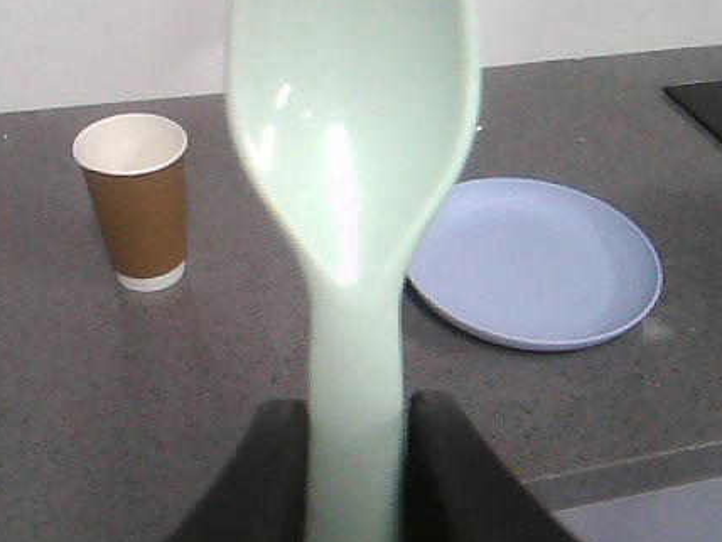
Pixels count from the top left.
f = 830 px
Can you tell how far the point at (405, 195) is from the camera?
12.4 cm
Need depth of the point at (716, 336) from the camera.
67.9 cm
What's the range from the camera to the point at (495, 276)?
72.1 cm
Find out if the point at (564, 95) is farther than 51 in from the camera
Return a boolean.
false
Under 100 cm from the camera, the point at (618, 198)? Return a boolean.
true
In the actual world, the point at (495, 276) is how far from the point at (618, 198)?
18.8 cm
